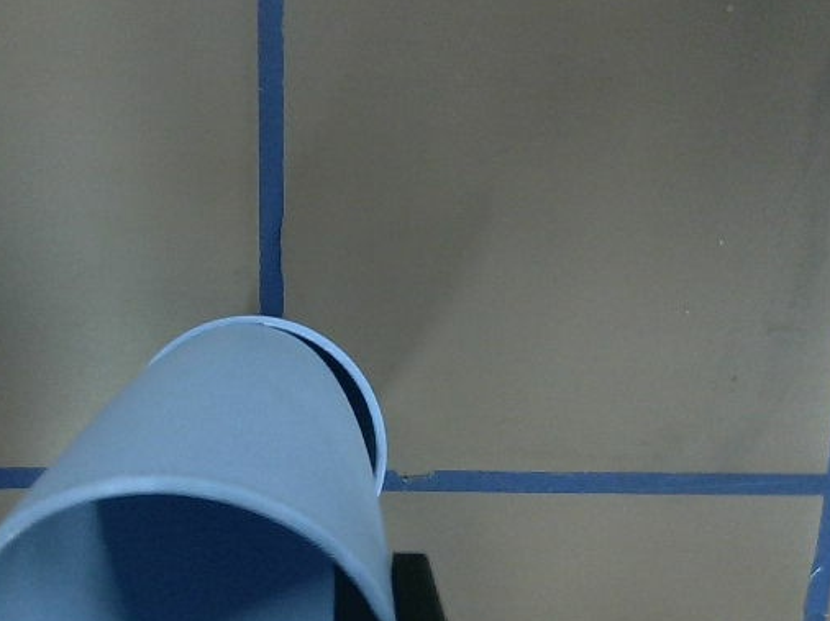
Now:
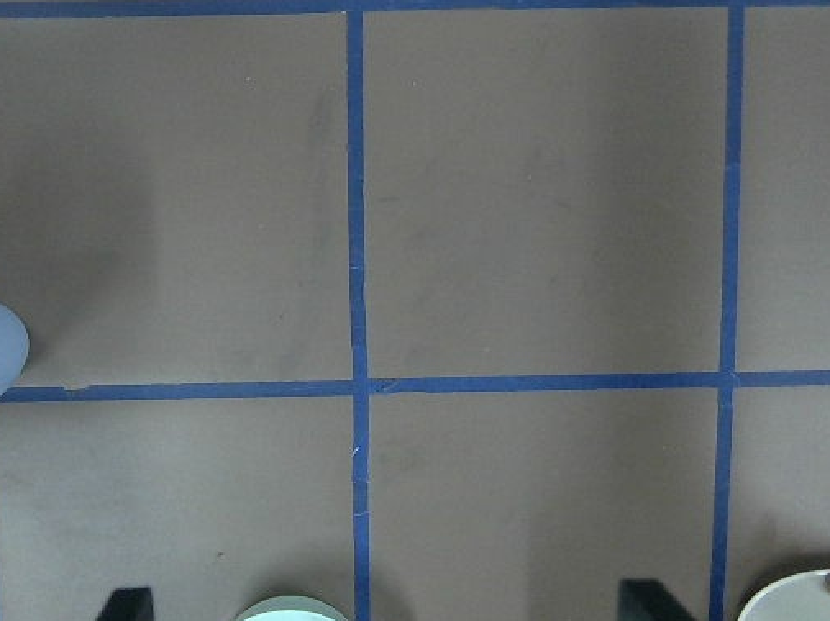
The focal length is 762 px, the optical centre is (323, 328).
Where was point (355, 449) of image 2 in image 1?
[815, 570]
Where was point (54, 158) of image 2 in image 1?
[412, 132]
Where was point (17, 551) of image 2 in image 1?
out of view
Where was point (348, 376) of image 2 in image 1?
[821, 468]
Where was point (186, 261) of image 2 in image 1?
[599, 293]
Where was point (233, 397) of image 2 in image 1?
[648, 493]
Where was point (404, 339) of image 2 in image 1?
out of view
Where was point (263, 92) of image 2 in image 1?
[749, 34]
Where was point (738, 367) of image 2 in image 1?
out of view
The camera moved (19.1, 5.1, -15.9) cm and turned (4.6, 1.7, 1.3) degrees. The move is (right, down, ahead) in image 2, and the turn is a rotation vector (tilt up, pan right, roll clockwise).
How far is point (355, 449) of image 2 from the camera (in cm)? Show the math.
Match in image 1: (815, 570)
Lens distortion: small
With the camera's turn undone = (815, 570) rotated by (-4.6, -1.7, -1.3) degrees = (803, 623)
Shift in x = 803 - 355 = 448 px
Pixels from centre = 803 - 323 = 480 px
Depth = (focal length * move right - pixels from centre * move ahead) / shift = (762 * 19.1 - 480 * (-15.9)) / 448 = (14554.2 - (-7632)) / 448 = 22186.2 / 448 = 49.5 cm
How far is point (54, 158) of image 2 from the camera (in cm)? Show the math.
Match in image 1: (412, 132)
Lens distortion: small
With the camera's turn undone = (412, 132) rotated by (-4.6, -1.7, -1.3) degrees = (384, 195)
Shift in x = 384 - 54 = 330 px
Pixels from centre = 384 - 323 = 61 px
Depth = (focal length * move right - pixels from centre * move ahead) / shift = (762 * 19.1 - 61 * (-15.9)) / 330 = (14554.2 - (-969.9)) / 330 = 15524.1 / 330 = 47.0 cm
